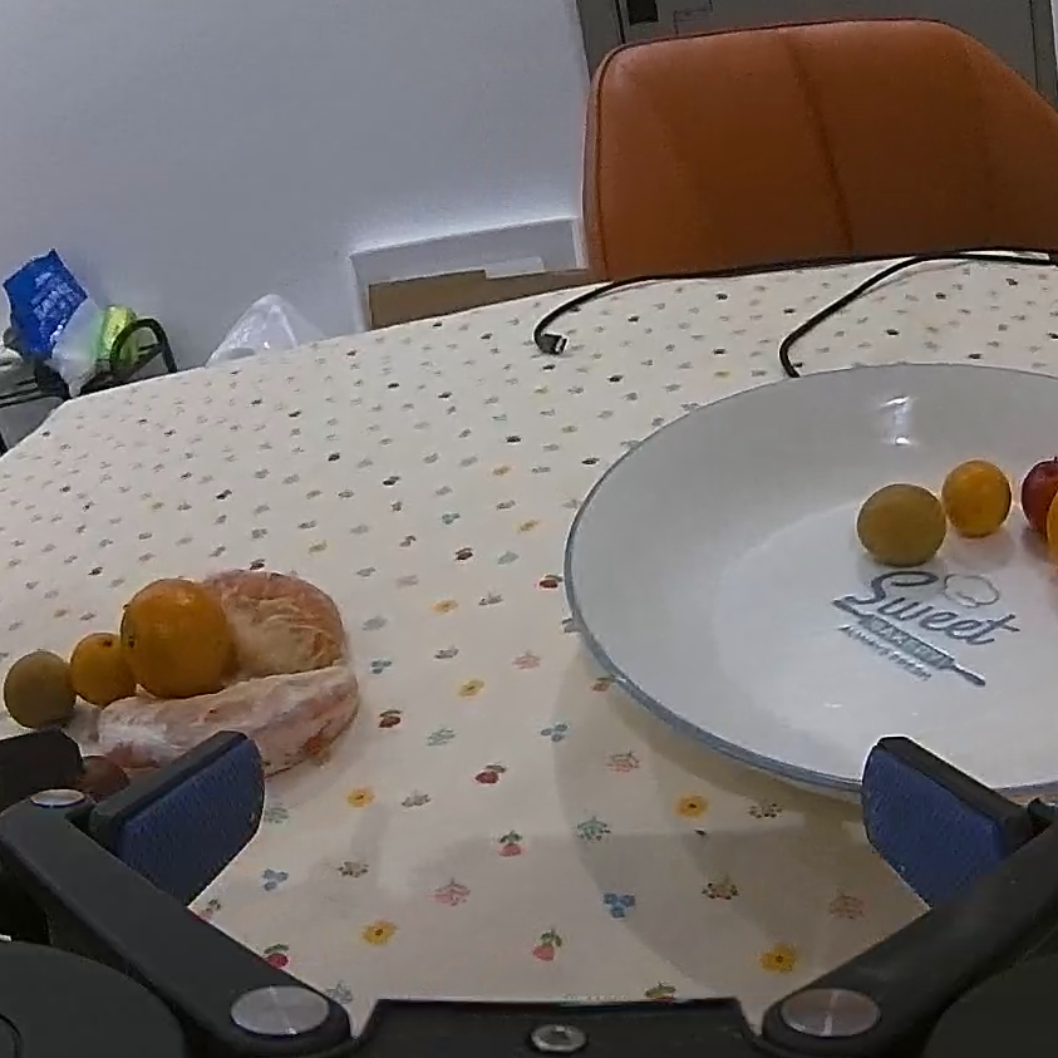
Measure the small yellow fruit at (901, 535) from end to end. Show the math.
Actual size ≈ 2.5 cm
Endpoints: (901, 483), (901, 566)
Size in pixels = 566 − 483 = 83 px
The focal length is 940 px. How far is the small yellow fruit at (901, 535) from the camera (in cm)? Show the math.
Distance = focal length × actual size ÷ size in pixels = 940 × 2.5 ÷ 83 = 28.3 cm
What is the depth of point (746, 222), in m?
0.677
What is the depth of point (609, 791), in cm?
23.1
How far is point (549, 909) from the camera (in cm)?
20.2
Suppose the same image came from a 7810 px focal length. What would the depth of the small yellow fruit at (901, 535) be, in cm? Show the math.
Distance = focal length × actual size ÷ size in pixels = 7810 × 2.5 ÷ 83 = 235.2 cm
